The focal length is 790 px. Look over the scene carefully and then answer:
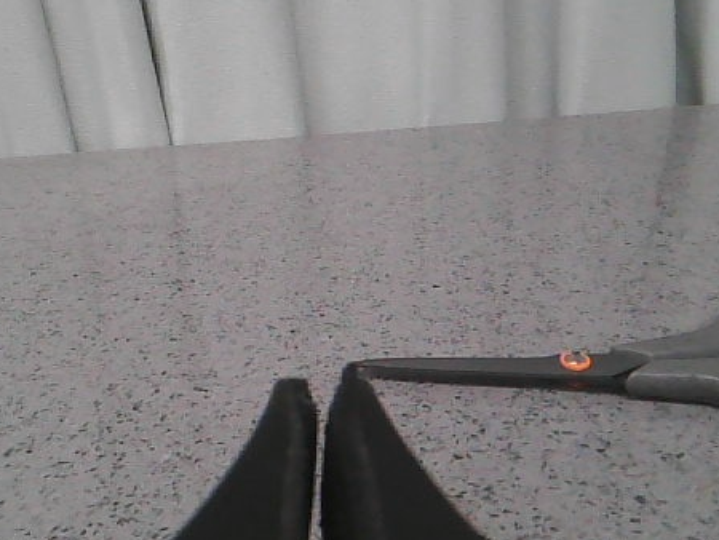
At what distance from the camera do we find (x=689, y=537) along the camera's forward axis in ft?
0.744

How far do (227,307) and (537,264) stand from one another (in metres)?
0.148

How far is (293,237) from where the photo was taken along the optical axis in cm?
42.3

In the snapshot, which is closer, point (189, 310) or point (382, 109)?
point (189, 310)

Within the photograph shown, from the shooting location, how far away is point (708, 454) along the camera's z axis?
25.7 cm

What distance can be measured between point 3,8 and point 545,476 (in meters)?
0.474

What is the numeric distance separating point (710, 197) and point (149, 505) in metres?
0.346

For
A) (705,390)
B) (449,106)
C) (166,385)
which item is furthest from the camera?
(449,106)

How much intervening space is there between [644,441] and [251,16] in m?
0.406

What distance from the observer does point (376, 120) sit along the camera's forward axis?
606 mm

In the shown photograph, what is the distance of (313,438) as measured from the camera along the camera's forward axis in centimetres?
9.6

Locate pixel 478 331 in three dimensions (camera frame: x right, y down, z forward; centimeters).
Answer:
(4.8, 2.5, 32.8)

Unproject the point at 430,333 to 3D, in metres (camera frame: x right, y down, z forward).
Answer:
(0.029, 0.026, 0.328)

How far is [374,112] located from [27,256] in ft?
0.954

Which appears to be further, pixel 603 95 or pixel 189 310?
pixel 603 95

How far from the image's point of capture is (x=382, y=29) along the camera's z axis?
1.886 feet

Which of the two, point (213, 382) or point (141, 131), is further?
point (141, 131)

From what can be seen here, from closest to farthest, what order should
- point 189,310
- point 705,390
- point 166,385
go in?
point 705,390 < point 166,385 < point 189,310

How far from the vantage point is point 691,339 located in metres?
0.296

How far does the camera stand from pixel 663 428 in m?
0.269

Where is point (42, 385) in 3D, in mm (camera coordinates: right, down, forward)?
(-122, 44, 303)

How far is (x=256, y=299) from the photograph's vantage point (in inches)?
14.13

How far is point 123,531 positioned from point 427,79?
0.425m
